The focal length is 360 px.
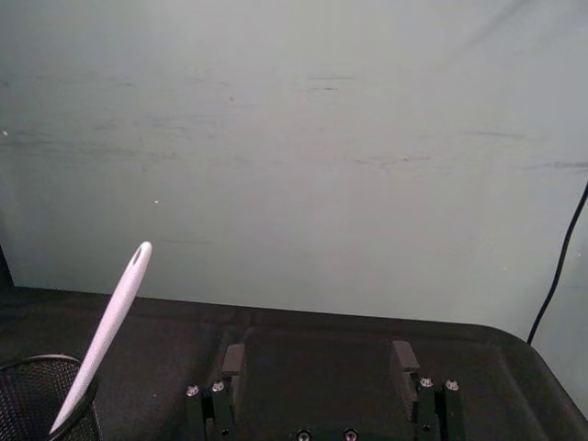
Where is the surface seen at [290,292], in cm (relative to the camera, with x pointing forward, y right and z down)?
(81.4, -0.6, 16.1)

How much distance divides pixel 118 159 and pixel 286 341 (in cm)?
56.7

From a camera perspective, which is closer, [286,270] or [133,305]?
[133,305]

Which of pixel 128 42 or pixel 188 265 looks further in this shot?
pixel 188 265

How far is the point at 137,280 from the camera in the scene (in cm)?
21.5

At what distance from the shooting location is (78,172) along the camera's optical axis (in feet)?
2.55

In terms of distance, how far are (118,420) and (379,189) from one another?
0.56 metres

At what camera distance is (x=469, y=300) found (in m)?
0.77

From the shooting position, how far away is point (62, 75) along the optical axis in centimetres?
70.8

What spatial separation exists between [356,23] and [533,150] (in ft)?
1.27

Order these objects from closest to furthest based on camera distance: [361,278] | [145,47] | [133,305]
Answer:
1. [133,305]
2. [145,47]
3. [361,278]

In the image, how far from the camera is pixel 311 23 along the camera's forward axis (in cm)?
62.0

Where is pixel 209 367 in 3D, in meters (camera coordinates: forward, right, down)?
(0.372, -0.086, 0.151)

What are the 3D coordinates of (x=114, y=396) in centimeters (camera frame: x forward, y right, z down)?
(34.0, -17.0, 16.6)

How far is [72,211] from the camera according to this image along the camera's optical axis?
81.4 centimetres

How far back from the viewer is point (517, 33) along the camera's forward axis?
0.59 metres

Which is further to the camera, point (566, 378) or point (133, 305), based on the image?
point (566, 378)

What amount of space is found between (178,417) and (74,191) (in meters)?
0.66

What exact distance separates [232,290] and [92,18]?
0.61 metres

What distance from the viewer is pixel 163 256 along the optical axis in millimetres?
822

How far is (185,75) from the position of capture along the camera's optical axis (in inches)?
26.67

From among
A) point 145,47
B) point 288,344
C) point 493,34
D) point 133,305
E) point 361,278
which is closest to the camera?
point 288,344

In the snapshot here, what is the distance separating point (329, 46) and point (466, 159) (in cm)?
32.3
